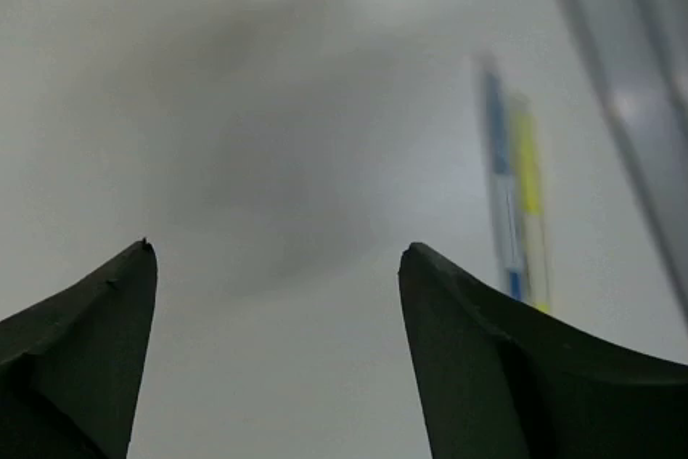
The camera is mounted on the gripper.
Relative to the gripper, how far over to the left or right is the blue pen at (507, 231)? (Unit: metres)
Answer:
right 0.106 m
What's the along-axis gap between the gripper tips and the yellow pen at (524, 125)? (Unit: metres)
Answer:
0.095 m
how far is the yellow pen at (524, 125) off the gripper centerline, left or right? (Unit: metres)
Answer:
right 0.107 m
